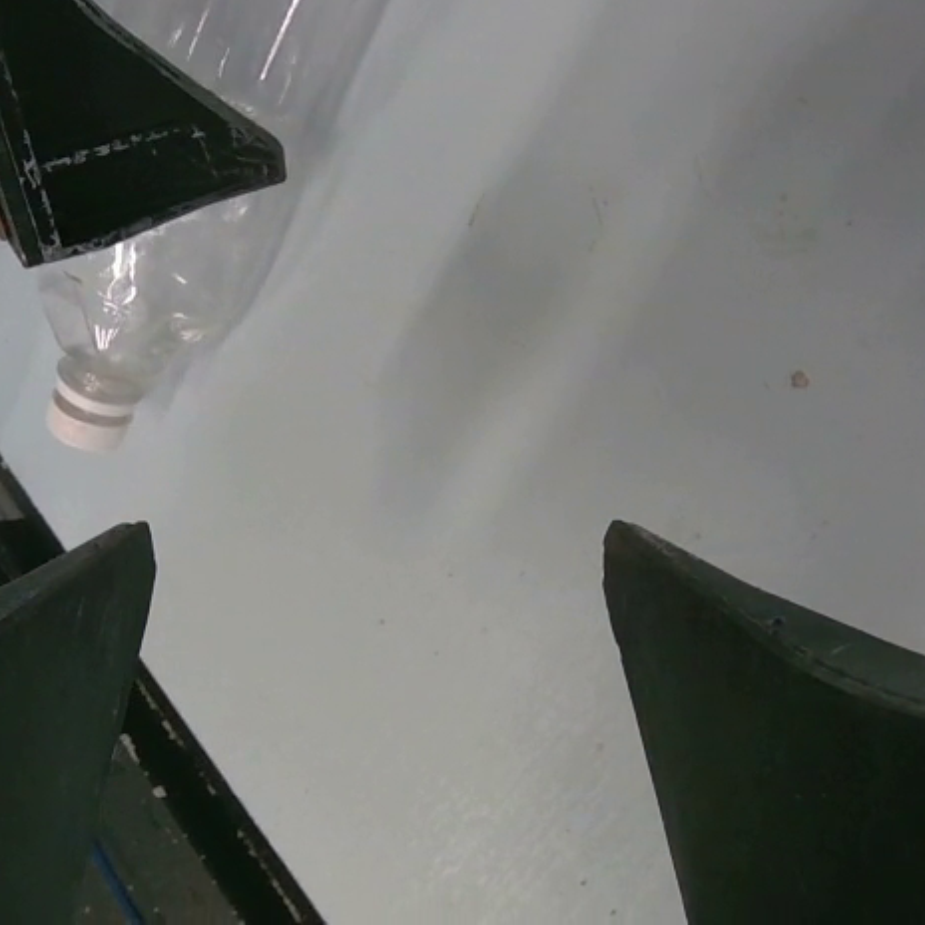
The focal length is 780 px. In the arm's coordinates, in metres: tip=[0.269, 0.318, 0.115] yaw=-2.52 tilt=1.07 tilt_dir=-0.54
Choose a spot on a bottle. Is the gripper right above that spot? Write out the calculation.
Bottle: pixel (274, 38)
Where the gripper would land: (575, 520)
Gap right in the picture ≈ -0.109 m
Gap up in the picture ≈ 0.178 m
Picture right, in the arm's axes = (cos(yaw), sin(yaw)) = (cos(-2.52), sin(-2.52)) = (-0.813, -0.582)
Picture up, in the arm's axes = (-sin(yaw), cos(yaw)) = (0.582, -0.813)
Move = gap right · picture right + gap up · picture up = -0.109 · (-0.813, -0.582) + 0.178 · (0.582, -0.813) = (0.192, -0.081) m
New position = tip + move = (0.269, 0.318) + (0.192, -0.081) = (0.461, 0.237) m
Length of the move = √(0.192² + (-0.081)²) = 0.208 m
Lined up (within 0.02 m)? 0.208 ≥ 0.02, so no
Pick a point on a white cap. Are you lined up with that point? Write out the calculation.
White cap: pixel (90, 425)
Where the gripper would land: (575, 520)
Gap right in the picture ≈ -0.181 m
Gap up in the picture ≈ 0.035 m
Picture right, in the arm's axes = (cos(yaw), sin(yaw)) = (cos(-2.52), sin(-2.52)) = (-0.813, -0.582)
Picture up, in the arm's axes = (-sin(yaw), cos(yaw)) = (0.582, -0.813)
Move = gap right · picture right + gap up · picture up = -0.181 · (-0.813, -0.582) + 0.035 · (0.582, -0.813) = (0.168, 0.077) m
New position = tip + move = (0.269, 0.318) + (0.168, 0.077) = (0.437, 0.395) m
Length of the move = √(0.168² + 0.077²) = 0.185 m
Lined up (within 0.02 m)? 0.185 ≥ 0.02, so no
